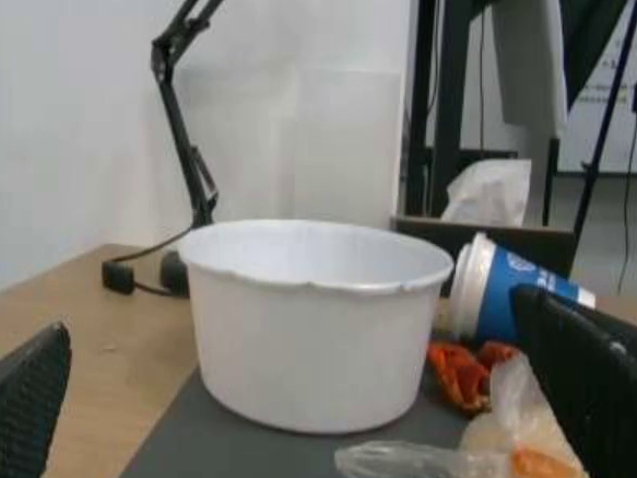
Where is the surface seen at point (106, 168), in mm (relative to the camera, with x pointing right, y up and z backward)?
(-372, 93, -906)

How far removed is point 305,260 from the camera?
22.42 inches

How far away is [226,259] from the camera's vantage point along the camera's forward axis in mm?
526

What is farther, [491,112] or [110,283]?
[491,112]

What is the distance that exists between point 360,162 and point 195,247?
15.40 inches

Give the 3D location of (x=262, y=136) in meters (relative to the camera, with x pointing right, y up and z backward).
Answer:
(-0.093, 0.124, -0.874)

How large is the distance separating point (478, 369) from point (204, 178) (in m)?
0.443

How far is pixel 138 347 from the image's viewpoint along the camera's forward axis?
0.519 meters

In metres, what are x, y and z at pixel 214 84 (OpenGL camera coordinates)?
(-0.171, 0.188, -0.871)

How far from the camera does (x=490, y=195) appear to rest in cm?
79.2

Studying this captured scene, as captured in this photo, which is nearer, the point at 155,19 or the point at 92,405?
the point at 92,405

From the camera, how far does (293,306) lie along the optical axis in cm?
36.3

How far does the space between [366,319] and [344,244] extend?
0.648ft

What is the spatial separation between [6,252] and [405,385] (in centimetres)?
84.0

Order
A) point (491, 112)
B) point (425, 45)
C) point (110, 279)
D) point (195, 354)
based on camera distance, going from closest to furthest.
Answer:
point (195, 354) → point (110, 279) → point (425, 45) → point (491, 112)

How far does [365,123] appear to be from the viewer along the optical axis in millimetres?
804

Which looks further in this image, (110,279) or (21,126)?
(21,126)

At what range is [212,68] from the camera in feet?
2.846

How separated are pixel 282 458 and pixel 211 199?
42.4cm

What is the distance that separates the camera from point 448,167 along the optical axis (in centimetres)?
97.4

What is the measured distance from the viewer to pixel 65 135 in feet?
2.964

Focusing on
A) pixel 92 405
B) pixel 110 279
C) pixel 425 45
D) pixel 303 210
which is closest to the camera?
pixel 92 405
